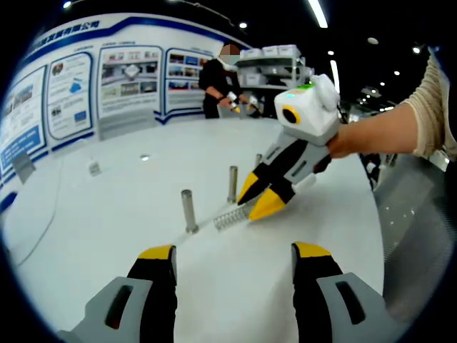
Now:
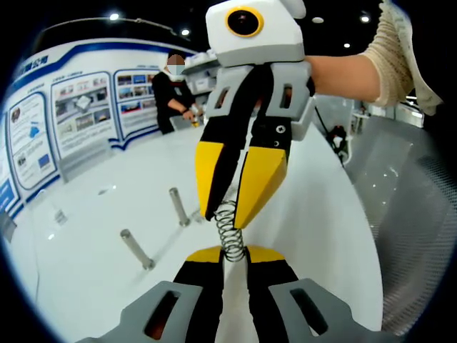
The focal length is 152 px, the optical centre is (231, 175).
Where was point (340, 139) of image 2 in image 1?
[374, 166]
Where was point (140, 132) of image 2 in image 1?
[183, 111]
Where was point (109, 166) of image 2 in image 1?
[151, 135]
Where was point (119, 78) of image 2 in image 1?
[171, 55]
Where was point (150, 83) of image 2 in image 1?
[201, 67]
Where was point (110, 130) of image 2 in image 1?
[154, 102]
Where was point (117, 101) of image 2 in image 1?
[166, 77]
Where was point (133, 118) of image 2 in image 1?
[179, 96]
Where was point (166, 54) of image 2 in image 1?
[222, 43]
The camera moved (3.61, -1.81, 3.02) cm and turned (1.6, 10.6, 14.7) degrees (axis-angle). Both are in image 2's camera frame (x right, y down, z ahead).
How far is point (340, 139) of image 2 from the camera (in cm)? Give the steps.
Match in image 1: (374, 166)
Lens distortion: too large to triangulate
Depth by eye ≈ 78.4 cm
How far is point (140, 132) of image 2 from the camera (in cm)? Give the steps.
Match in image 1: (183, 111)
Lens distortion: too large to triangulate
Depth by eye ≈ 198.2 cm
